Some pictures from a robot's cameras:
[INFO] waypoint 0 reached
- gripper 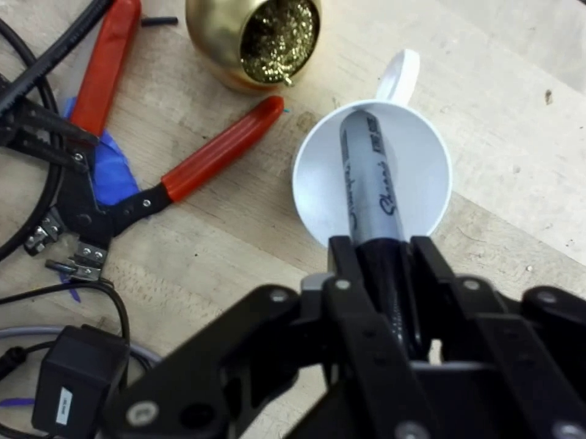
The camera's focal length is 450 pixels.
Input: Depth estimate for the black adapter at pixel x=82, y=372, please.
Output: 0.244 meters
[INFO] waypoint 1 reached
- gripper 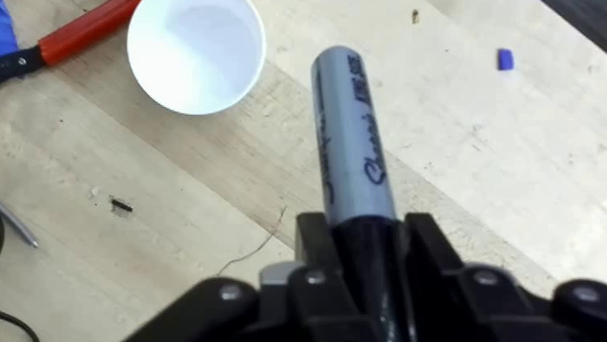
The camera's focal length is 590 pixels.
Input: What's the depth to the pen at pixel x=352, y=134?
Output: 0.186 meters
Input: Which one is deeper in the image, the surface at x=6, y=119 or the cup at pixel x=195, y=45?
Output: the surface at x=6, y=119
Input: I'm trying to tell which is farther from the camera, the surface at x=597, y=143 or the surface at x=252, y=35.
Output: the surface at x=597, y=143
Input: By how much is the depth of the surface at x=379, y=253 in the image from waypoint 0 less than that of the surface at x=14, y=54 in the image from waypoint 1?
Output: 0.219 meters
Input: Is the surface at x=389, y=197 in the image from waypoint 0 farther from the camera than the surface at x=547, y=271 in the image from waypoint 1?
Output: no
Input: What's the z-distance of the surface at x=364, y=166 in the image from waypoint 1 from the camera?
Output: 0.176 meters
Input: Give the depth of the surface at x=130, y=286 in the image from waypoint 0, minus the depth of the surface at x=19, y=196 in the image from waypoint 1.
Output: -0.104 meters
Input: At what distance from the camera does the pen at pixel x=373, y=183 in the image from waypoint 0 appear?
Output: 0.181 meters
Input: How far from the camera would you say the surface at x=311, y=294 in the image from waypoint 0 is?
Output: 0.131 meters
